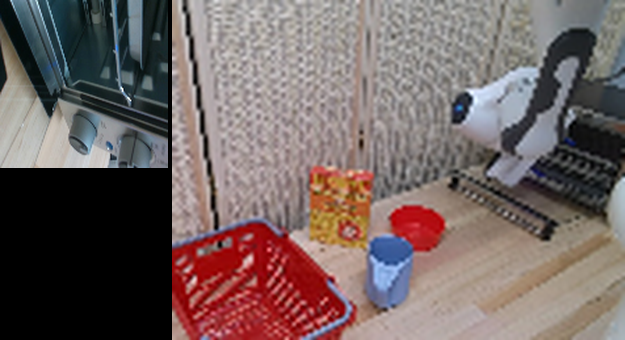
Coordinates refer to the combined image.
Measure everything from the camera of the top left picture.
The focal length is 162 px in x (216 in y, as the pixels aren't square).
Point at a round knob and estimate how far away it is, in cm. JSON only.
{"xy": [81, 131], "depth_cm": 18.9}
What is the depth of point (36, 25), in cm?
15.1
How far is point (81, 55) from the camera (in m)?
0.207
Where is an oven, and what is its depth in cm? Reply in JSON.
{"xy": [99, 46], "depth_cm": 20.9}
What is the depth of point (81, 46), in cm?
21.6
